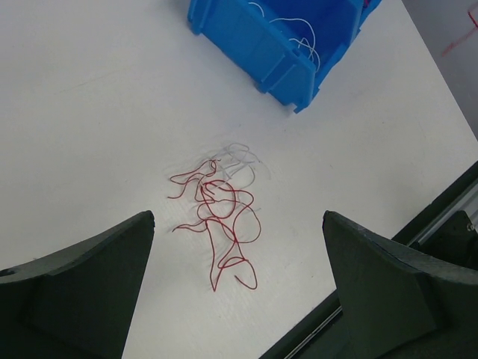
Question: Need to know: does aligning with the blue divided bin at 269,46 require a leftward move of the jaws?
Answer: no

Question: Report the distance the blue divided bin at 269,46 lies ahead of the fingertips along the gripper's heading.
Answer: Close to 30.5 cm.

